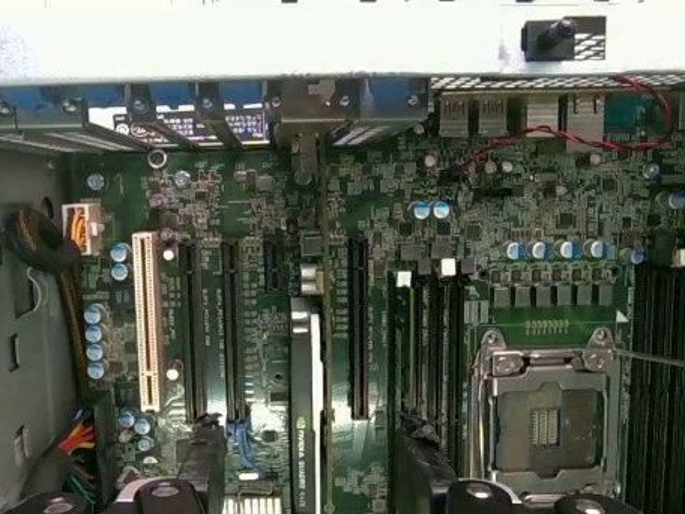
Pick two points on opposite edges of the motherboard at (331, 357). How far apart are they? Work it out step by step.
Physical size ~ 27.2 cm
Endpoints: (92, 380), (634, 330)
Size in the image = sqrt((634 - 92)**2 + (380 - 330)**2) = 544 px
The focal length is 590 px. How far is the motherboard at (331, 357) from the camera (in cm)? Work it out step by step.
Depth = focal length * physical size / size in the image = 590 * 27.2 / 544 = 29.5 cm
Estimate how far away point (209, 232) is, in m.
0.288
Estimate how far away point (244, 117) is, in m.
0.181
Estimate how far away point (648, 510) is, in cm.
30.2
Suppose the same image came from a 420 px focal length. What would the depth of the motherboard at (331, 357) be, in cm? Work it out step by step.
Depth = focal length * physical size / size in the image = 420 * 27.2 / 544 = 21.0 cm
